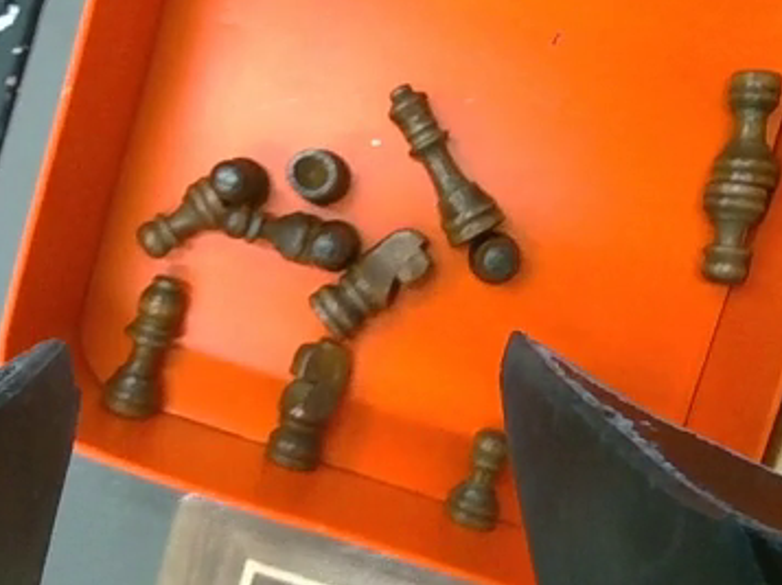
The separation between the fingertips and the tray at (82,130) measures 108 mm.
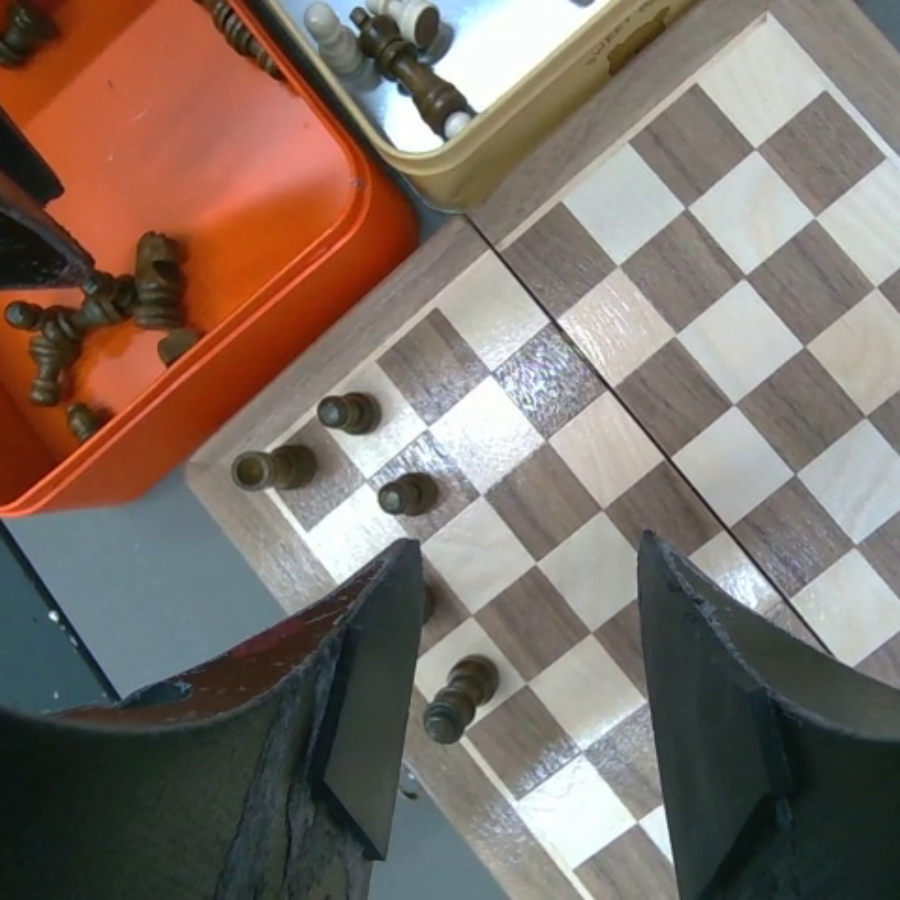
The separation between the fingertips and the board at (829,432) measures 138 mm.
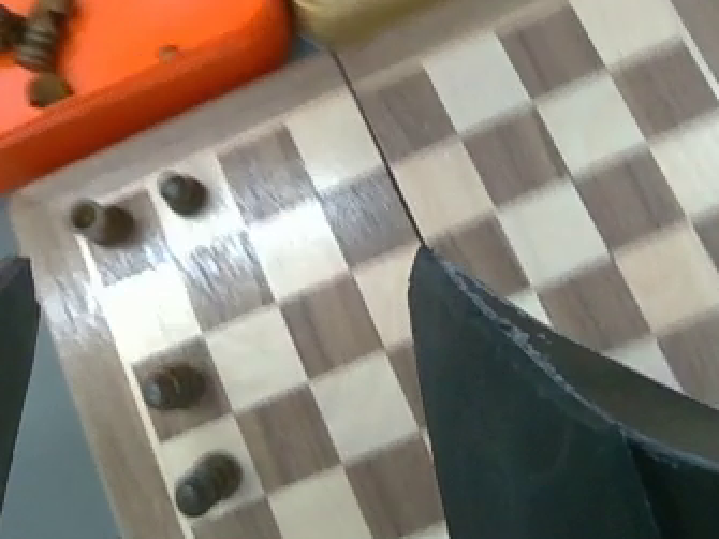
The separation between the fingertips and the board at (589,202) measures 200 mm.
